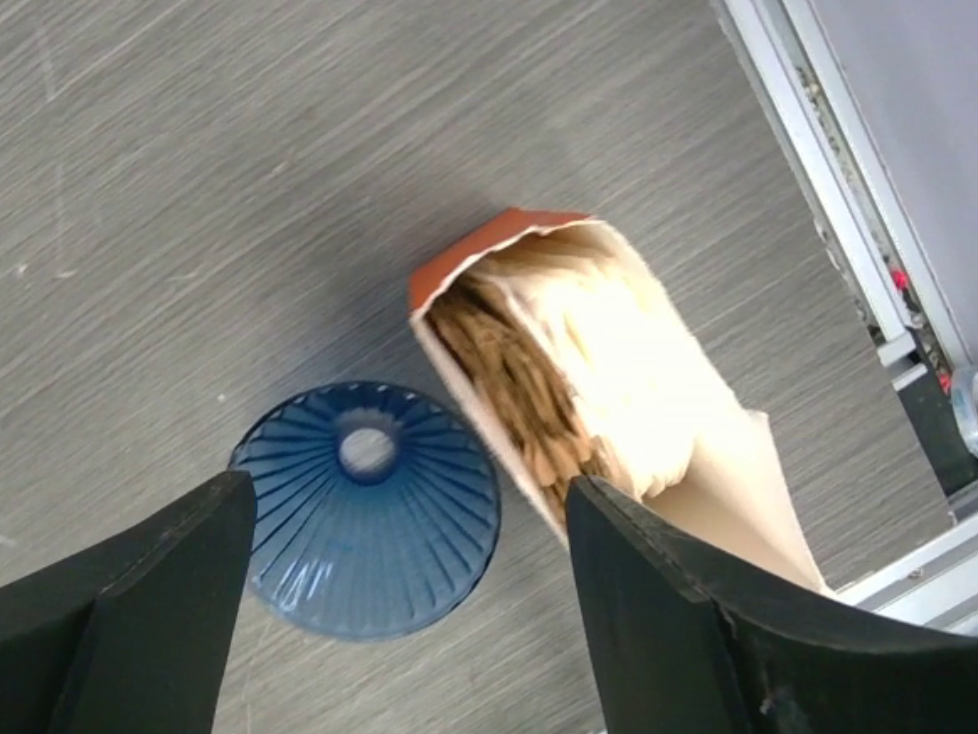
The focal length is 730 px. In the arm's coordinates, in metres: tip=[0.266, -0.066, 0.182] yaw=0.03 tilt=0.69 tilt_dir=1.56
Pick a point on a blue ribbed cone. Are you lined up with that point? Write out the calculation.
Blue ribbed cone: pixel (367, 465)
Where the gripper would land if it went straight down: (398, 373)
Error right in the picture ≈ -0.014 m
Error up in the picture ≈ -0.041 m
Picture right, in the arm's axes = (cos(yaw), sin(yaw)) = (cos(0.03), sin(0.03)) = (1.000, 0.030)
Picture up, in the arm's axes = (-sin(yaw), cos(yaw)) = (-0.030, 1.000)
Move = error right × picture right + error up × picture up = -0.014 × (1.000, 0.030) + (-0.041) × (-0.030, 1.000) = (-0.013, -0.041) m
New position = tip + move = (0.266, -0.066) + (-0.013, -0.041) = (0.253, -0.107) m
Length of the move = √((-0.013)² + (-0.041)²) = 0.043 m
Lined up (within 0.02 m)? 0.043 ≥ 0.02, so no
